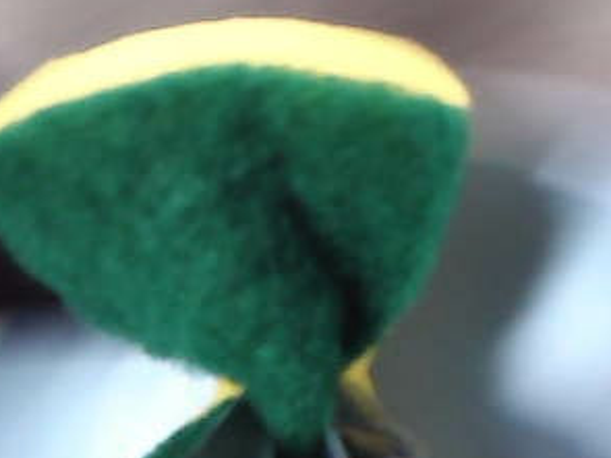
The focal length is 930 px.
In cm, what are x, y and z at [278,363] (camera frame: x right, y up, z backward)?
(-0.3, -1.7, -11.6)

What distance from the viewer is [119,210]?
12.0cm

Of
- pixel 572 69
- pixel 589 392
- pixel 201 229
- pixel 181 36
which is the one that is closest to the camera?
pixel 201 229

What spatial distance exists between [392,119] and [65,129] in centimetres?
4.3

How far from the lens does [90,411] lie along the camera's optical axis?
257 mm

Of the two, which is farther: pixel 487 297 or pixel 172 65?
pixel 487 297

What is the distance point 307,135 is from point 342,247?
1.6cm

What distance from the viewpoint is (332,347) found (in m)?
0.120

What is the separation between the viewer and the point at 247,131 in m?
0.119

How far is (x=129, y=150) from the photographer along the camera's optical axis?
11.8 centimetres

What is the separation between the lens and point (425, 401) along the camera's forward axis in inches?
9.38

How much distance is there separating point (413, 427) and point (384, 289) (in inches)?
4.60

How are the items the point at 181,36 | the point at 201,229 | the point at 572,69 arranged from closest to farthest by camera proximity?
the point at 201,229 < the point at 181,36 < the point at 572,69

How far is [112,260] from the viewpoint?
4.80 inches

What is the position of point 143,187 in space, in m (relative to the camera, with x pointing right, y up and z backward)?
(-0.020, 0.005, -0.118)

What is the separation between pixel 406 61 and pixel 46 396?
0.168 metres

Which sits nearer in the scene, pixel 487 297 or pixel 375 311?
pixel 375 311

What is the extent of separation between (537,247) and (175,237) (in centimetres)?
14.5

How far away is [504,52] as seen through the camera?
259 mm

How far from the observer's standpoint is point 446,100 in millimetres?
130

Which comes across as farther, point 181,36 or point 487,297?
point 487,297

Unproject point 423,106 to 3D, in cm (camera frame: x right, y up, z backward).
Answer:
(1.6, 1.7, -12.6)

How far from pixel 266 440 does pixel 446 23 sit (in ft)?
0.597
